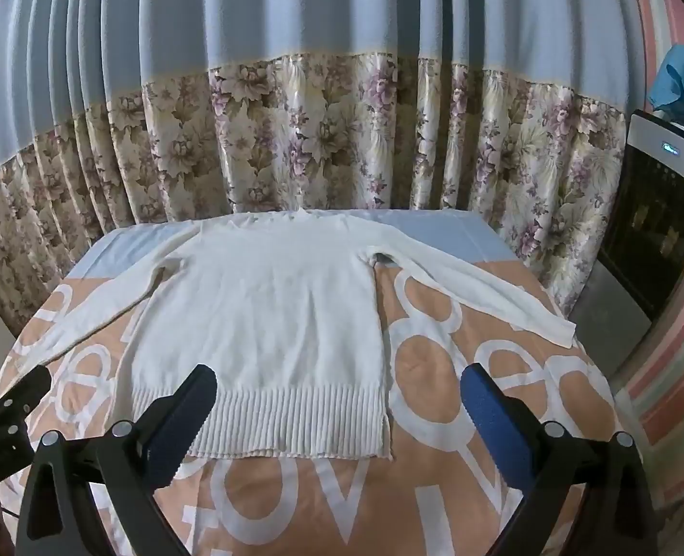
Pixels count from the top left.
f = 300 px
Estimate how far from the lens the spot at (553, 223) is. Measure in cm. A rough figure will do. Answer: 72 cm.
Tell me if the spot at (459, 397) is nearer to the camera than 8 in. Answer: No.
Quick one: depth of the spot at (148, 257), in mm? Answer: 531 mm.
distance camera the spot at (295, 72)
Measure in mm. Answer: 604 mm.
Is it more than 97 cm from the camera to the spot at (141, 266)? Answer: No.
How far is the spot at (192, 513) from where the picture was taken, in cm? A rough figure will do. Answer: 19 cm.
